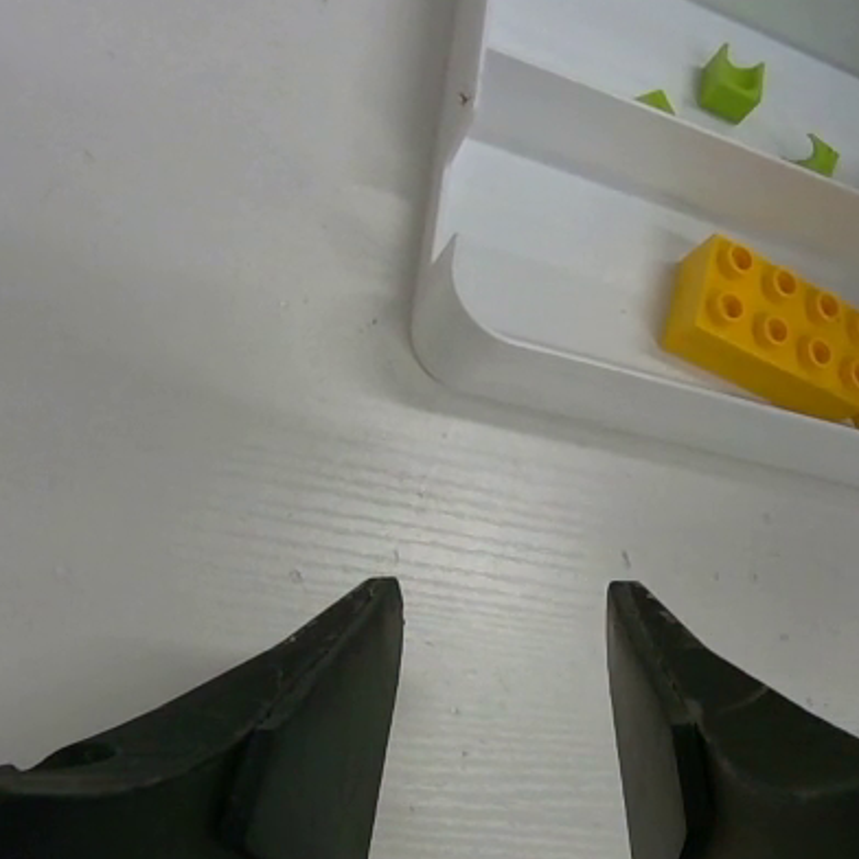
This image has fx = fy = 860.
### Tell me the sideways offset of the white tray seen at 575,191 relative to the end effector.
Right 14 millimeters.

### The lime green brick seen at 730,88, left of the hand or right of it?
Right.

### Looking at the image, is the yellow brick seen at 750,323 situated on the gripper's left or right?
Right.

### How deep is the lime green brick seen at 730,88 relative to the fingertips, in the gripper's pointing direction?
190 millimeters.

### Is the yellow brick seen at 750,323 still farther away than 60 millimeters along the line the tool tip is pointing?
Yes.

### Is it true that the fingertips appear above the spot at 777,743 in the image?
Yes.

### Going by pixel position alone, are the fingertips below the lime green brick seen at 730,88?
Yes.

